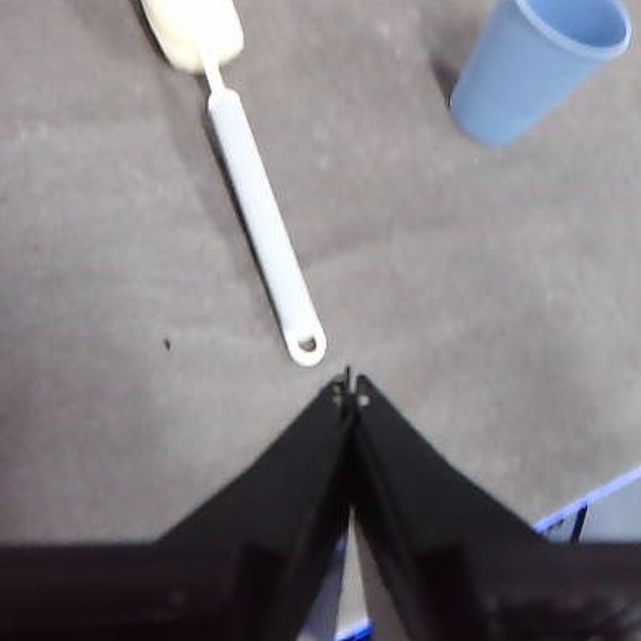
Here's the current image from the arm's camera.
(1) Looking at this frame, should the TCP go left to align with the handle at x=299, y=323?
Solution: Yes.
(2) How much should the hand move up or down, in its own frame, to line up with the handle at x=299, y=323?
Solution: Down by 9.9 centimetres.
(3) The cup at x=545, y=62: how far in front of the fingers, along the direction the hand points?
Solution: 32.4 centimetres.
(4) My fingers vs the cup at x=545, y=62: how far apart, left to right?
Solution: Right by 11.3 centimetres.
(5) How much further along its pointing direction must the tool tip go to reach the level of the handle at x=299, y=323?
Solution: 23.2 centimetres.
